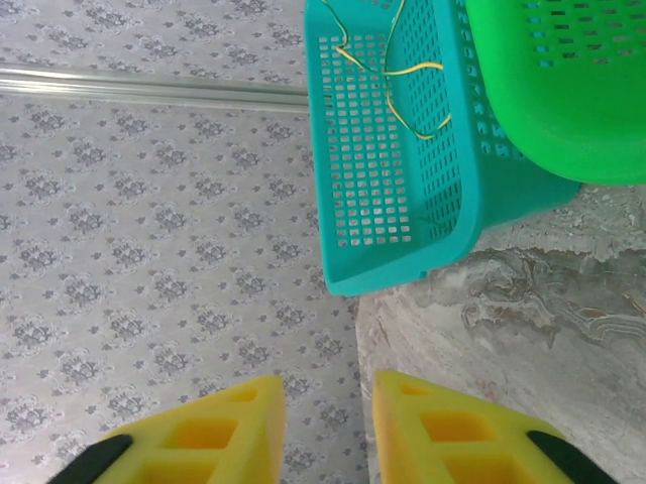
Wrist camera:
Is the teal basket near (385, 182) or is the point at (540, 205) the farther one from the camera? The teal basket near (385, 182).
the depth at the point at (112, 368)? 596 mm.
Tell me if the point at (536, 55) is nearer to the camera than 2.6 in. No.
